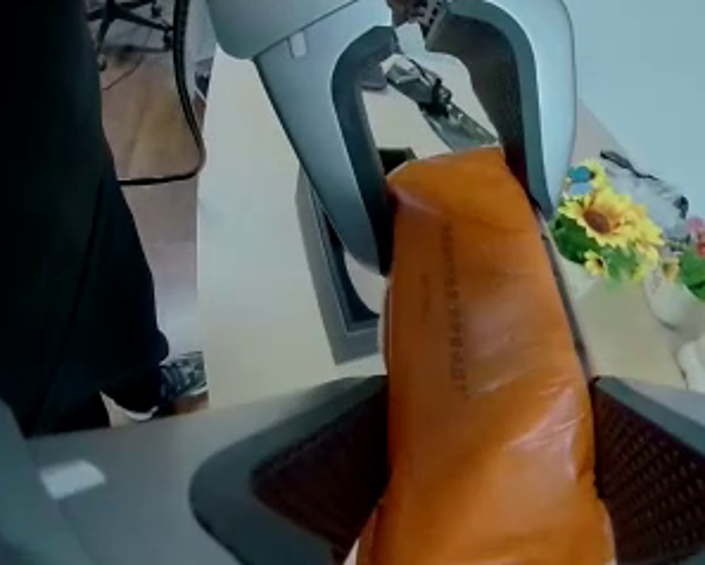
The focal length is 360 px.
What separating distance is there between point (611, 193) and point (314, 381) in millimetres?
377

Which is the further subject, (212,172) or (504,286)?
(212,172)

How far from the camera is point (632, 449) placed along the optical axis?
2.33 inches

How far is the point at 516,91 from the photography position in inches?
4.46

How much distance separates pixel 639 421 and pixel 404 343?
64 mm

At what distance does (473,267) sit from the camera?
0.101 metres

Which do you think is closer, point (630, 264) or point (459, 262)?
point (459, 262)

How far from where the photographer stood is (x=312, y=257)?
0.407 meters

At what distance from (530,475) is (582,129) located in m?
0.957

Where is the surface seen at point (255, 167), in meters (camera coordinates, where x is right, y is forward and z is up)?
(-0.129, 0.467, 0.141)

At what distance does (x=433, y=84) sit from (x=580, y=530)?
65.2cm

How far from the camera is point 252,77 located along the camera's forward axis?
54.9 centimetres

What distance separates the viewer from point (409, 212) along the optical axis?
120 mm

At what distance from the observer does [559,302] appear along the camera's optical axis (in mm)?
89

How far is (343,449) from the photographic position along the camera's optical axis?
0.083m

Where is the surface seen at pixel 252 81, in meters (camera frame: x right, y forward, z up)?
(-0.178, 0.544, 0.304)

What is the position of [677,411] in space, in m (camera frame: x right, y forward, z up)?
(0.060, 0.051, -0.030)

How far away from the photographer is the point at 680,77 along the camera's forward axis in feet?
1.738

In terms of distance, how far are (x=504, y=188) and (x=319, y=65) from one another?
7.6cm

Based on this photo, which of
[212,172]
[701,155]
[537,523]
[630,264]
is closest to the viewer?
[537,523]

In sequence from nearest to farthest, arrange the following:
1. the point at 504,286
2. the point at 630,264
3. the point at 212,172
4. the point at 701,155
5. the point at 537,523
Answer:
the point at 537,523 → the point at 504,286 → the point at 630,264 → the point at 212,172 → the point at 701,155
